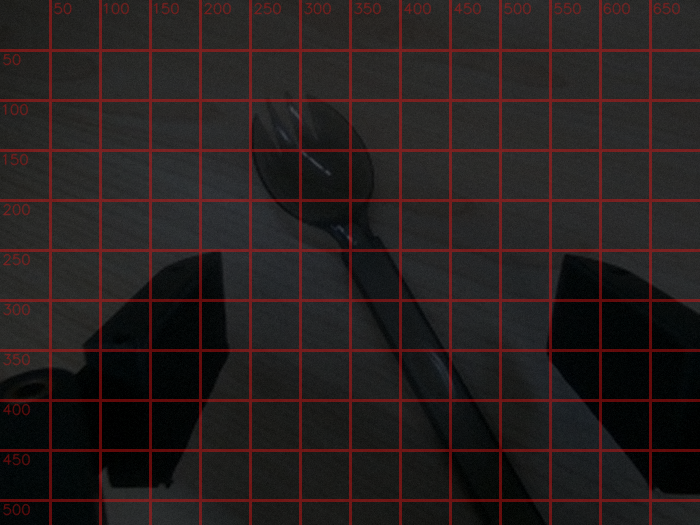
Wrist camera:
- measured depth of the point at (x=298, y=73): 158 millimetres
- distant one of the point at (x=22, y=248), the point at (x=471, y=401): The point at (x=22, y=248)
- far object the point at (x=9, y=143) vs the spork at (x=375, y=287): The point at (x=9, y=143)
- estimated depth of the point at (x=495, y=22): 167 millimetres
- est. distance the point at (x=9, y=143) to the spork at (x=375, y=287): 125 millimetres
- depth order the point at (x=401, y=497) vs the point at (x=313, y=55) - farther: The point at (x=313, y=55)
